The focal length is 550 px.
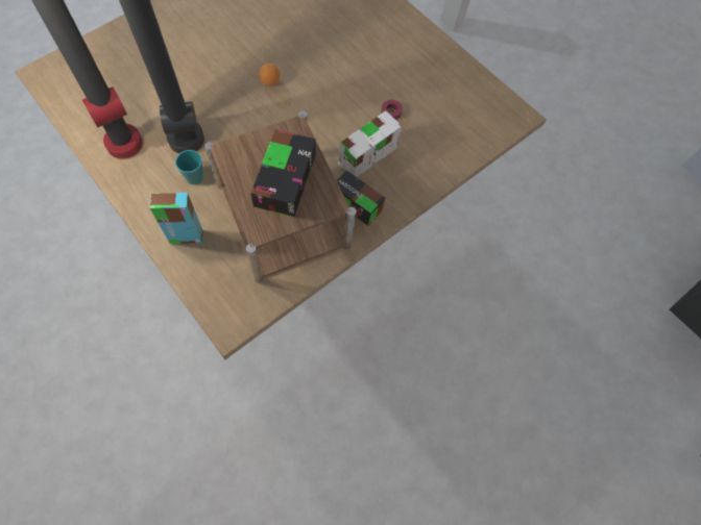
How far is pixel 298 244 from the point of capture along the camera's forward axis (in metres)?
1.388

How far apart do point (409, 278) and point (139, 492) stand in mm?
1372

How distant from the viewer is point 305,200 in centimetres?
124.0

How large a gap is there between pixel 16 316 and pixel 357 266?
1.470 meters

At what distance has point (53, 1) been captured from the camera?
108.3 centimetres

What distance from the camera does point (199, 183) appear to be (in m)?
1.452

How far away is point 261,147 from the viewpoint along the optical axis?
50.78 inches

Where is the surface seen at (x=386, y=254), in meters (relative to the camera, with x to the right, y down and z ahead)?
(0.158, -0.035, 2.450)

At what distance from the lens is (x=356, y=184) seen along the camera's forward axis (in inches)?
55.02

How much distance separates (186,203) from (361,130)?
49.7 centimetres

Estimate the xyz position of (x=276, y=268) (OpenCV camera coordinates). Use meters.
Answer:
(-0.184, 0.014, 1.358)

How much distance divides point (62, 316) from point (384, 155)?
1.590 meters

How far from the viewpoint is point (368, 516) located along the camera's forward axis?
6.656 feet

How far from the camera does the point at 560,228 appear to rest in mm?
2556

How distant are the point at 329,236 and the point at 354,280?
1.004 m

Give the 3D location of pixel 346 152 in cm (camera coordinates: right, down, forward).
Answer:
(-1.0, -28.3, 141.3)

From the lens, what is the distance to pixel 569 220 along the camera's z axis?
8.449 ft

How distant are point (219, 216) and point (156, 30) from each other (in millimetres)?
476
